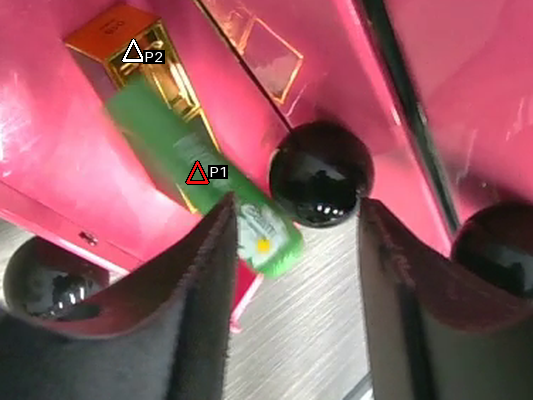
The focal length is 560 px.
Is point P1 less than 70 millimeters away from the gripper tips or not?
yep
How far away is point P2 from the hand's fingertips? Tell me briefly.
Around 69 millimeters to point P2.
